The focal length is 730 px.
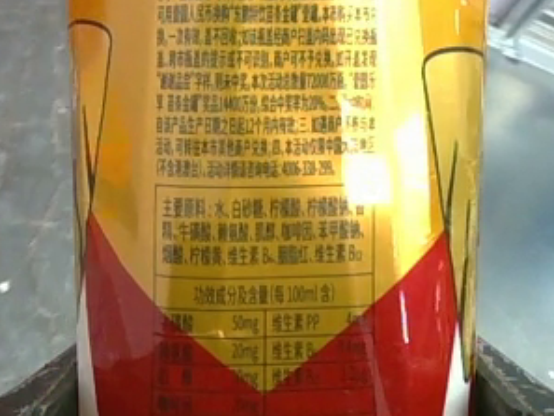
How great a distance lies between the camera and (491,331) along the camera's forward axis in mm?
618

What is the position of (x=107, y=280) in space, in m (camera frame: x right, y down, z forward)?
(-0.024, 0.010, 0.102)

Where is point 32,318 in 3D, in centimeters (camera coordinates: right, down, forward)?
(-15.7, 7.1, 46.8)

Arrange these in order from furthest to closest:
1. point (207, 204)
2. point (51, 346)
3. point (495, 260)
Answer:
point (495, 260)
point (51, 346)
point (207, 204)

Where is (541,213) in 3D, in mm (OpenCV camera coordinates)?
(267, 6, 731)

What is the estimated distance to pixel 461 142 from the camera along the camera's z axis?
0.105 meters

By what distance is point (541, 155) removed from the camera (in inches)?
30.95

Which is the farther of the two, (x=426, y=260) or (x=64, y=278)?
(x=64, y=278)

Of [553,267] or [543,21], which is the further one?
[543,21]

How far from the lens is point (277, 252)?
9.5cm

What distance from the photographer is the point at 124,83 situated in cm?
10.0

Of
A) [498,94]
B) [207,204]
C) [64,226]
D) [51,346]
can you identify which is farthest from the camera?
[498,94]

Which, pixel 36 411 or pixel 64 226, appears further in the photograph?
pixel 64 226

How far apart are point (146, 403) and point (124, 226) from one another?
0.024m

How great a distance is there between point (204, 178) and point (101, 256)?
2.0 cm

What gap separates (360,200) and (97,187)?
3.7 centimetres

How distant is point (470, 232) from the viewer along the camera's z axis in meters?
0.110

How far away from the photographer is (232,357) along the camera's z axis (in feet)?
0.313

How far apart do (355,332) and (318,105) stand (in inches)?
1.19

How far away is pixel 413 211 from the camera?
0.325 ft

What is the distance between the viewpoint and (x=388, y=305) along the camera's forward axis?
0.321ft

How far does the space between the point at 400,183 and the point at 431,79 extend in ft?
0.049
